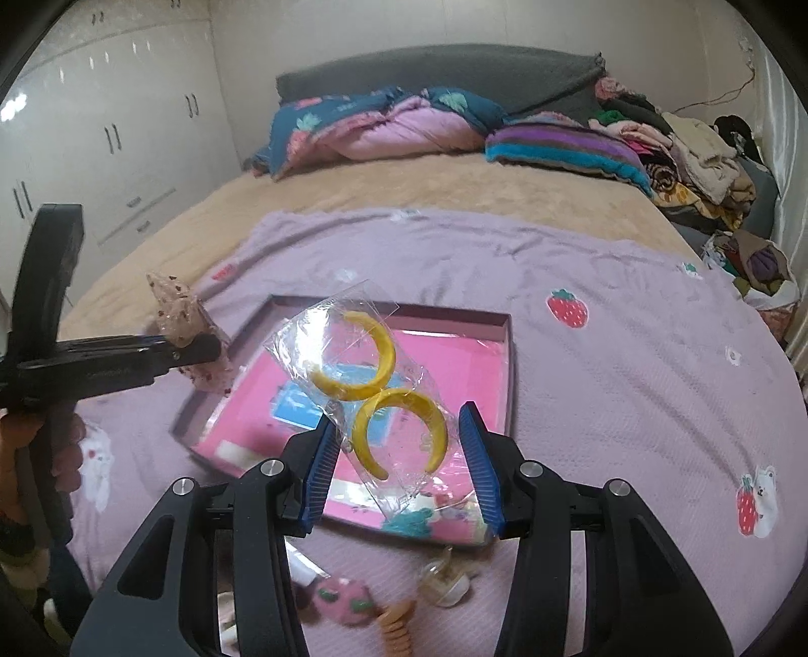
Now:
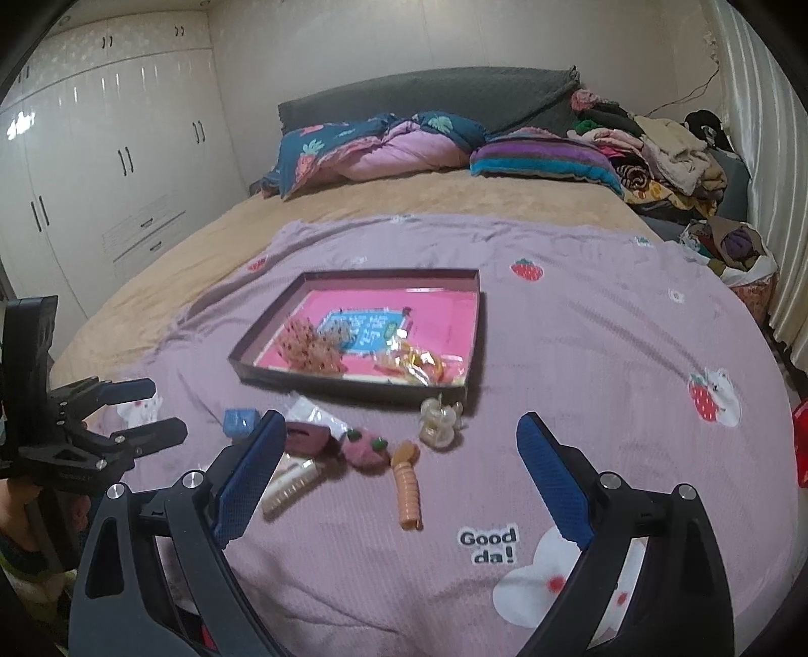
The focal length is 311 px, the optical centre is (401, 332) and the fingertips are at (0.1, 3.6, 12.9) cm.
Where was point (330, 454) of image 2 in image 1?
[299, 608]
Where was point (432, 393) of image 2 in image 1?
[438, 544]
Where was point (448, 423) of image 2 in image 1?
[457, 591]
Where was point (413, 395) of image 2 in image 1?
[413, 539]
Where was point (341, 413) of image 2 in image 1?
[312, 546]
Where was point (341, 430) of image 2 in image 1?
[312, 573]
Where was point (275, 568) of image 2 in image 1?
out of view
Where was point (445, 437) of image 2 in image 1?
[451, 599]
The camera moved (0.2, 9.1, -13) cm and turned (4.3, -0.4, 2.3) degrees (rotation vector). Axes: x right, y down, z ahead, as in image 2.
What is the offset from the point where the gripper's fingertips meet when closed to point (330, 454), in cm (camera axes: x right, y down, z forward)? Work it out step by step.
In image 1: (299, 608)
Lens distortion: too large to triangulate
Depth ≈ 25.7 cm
Right of the camera ≈ -6.3 cm
Down from the camera ≈ 10.9 cm
From the fingertips = (right, down, depth) - fingertips = (-6.3, 10.9, 25.7) - (0.1, 3.6, 12.9) = (-6.4, 7.3, 12.8) cm
If I closed now, would that point be between the fingertips? no
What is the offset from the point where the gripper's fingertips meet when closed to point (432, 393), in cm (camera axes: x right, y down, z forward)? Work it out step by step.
In image 1: (438, 544)
Lens distortion: too large to triangulate
Depth ≈ 28.8 cm
Right of the camera ≈ 2.9 cm
Down from the camera ≈ 5.8 cm
From the fingertips = (right, down, depth) - fingertips = (2.9, 5.8, 28.8) - (0.1, 3.6, 12.9) = (2.8, 2.2, 15.9) cm
If I closed now, would that point be between the fingertips? no
